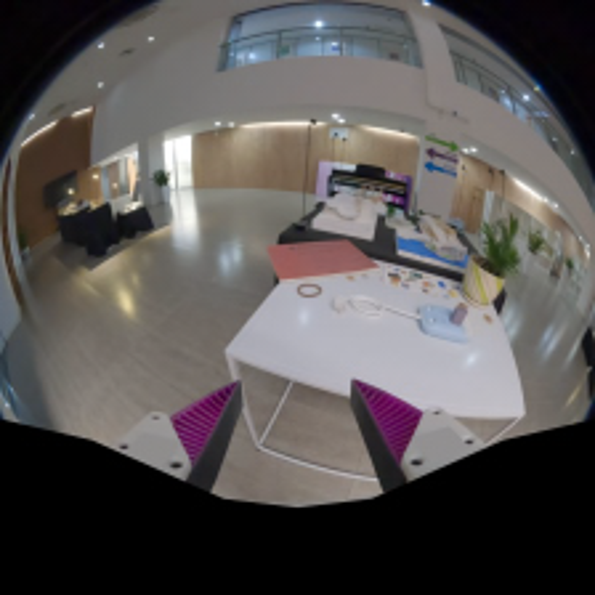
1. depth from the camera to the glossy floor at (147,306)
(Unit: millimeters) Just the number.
1849
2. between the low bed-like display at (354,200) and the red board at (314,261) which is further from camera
low bed-like display
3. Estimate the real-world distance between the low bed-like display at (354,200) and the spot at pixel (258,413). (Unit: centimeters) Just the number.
133.2
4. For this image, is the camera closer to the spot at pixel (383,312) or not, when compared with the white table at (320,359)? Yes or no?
no
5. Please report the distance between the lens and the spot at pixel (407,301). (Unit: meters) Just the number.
0.681
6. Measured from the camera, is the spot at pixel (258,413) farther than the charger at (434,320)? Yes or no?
yes
